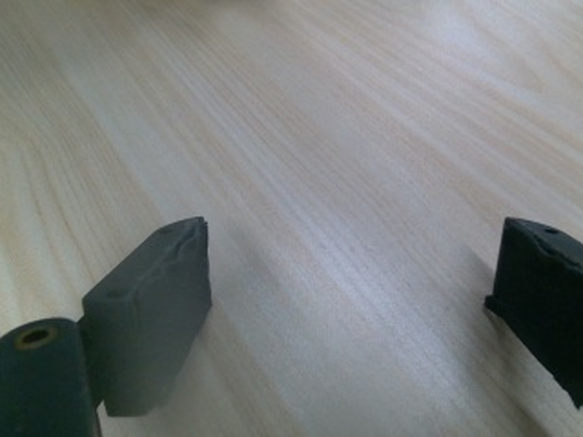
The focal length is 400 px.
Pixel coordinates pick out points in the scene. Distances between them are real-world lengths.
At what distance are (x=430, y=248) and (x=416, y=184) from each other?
0.070ft

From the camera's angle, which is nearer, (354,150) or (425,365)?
(425,365)

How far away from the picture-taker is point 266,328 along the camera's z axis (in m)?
0.100

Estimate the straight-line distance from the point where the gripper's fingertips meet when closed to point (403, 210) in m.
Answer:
0.020

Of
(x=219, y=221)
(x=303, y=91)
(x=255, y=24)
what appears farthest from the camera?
(x=255, y=24)

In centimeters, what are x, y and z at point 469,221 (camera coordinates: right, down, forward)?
(5.1, 0.1, 11.1)

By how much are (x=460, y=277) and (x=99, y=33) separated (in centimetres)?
16.1

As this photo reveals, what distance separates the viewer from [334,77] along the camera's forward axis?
0.142m

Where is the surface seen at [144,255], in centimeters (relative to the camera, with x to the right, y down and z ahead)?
(-2.6, 0.7, 7.3)

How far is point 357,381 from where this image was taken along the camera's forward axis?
93mm

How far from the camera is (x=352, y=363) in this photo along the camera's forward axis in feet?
0.311

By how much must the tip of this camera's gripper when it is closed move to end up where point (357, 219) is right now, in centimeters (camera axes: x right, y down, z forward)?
(0.3, -0.8, 0.2)

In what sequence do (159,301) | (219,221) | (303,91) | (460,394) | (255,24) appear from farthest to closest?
1. (255,24)
2. (303,91)
3. (219,221)
4. (460,394)
5. (159,301)

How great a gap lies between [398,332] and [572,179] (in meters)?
0.075

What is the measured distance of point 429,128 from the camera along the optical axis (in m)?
0.128

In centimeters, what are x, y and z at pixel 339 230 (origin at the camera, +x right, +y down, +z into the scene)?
(1.4, 0.3, 11.2)

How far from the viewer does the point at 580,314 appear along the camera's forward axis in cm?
6.3

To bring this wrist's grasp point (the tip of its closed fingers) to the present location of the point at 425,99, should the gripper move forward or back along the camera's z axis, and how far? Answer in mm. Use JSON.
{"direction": "forward", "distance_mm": 23}

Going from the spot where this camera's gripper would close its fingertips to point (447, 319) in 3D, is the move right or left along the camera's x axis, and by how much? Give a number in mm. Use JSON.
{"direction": "right", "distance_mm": 23}

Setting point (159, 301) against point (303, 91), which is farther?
point (303, 91)

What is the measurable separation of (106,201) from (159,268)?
6.4 cm

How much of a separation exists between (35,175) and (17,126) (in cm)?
2.4

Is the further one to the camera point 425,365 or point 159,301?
point 425,365

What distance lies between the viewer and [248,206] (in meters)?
0.118

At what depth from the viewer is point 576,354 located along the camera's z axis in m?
0.064

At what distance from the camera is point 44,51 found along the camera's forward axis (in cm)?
15.7
